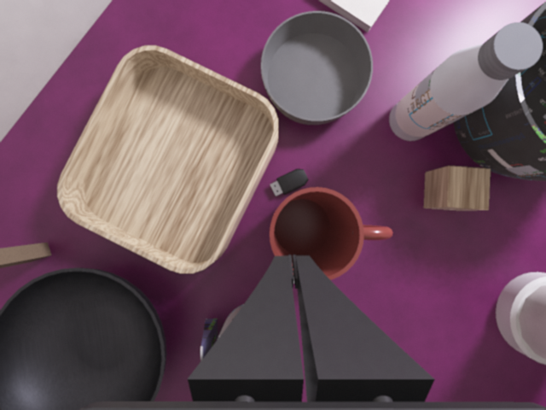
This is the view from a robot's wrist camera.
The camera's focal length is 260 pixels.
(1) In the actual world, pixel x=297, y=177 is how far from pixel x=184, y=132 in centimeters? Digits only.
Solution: 13.2
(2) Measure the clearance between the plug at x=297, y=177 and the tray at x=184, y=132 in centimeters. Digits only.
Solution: 1.2
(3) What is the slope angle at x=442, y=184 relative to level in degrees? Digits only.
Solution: 90
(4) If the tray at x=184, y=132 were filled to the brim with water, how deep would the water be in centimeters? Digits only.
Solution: 3.1
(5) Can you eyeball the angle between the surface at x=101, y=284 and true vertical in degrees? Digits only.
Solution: 54
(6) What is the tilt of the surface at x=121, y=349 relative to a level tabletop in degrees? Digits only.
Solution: 0
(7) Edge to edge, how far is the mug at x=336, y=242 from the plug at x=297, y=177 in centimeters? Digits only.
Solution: 0.6
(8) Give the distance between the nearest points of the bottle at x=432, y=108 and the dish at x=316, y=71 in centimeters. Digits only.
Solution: 3.7
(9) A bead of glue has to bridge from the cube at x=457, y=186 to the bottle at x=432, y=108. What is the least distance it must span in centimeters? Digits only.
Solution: 3.7
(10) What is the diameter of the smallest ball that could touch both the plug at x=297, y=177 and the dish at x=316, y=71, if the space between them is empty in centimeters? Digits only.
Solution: 4.8
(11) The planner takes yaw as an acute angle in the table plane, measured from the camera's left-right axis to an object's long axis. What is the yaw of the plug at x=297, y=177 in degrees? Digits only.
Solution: 26
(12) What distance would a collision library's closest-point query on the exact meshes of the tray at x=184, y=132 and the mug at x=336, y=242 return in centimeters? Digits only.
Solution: 3.0
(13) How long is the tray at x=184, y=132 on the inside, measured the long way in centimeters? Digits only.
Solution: 18.2
